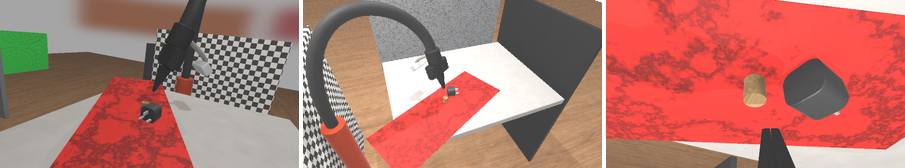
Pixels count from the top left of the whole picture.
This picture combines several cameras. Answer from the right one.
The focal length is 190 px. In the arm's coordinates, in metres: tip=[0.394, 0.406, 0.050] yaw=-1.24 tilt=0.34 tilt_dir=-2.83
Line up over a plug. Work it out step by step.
Plug: pixel (815, 90)
Going straight down, the gripper lands at: (766, 70)
Gap right in the image ≈ 0.037 m
Gap up in the image ≈ 0.012 m (measured parallel to the ground, though from here the point appears below the landing spot)
Image right, in the arm's axes = (cos(yaw), sin(yaw)) = (cos(-1.24), sin(-1.24)) = (0.325, -0.946)
Image up, in the arm's axes = (-sin(yaw), cos(yaw)) = (0.946, 0.325)
Move = gap right × image right + gap up × image up = 0.037 × (0.325, -0.946) + 0.012 × (0.946, 0.325) = (0.023, -0.031) m
Goal = tip + move = (0.394, 0.406) + (0.023, -0.031) = (0.417, 0.375) m
Length of the move = √(0.023² + (-0.031)²) = 0.039 m
Lined up already (within 0.02 m)? 0.039 ≥ 0.02, so no
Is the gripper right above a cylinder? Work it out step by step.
Cylinder: pixel (754, 90)
Going straight down, the gripper lands at: (766, 70)
Gap right in the image ≈ -0.011 m
Gap up in the image ≈ -0.005 m
Image right, in the arm's axes = (cos(yaw), sin(yaw)) = (cos(-1.24), sin(-1.24)) = (0.325, -0.946)
Image up, in the arm's axes = (-sin(yaw), cos(yaw)) = (0.946, 0.325)
Move = gap right × image right + gap up × image up = -0.011 × (0.325, -0.946) + (-0.005) × (0.946, 0.325) = (-0.008, 0.009) m
Goal = tip + move = (0.394, 0.406) + (-0.008, 0.009) = (0.386, 0.415) m
Length of the move = √((-0.008)² + 0.009²) = 0.012 m
Lined up (within 0.02 m)? 0.012 < 0.02, so yes
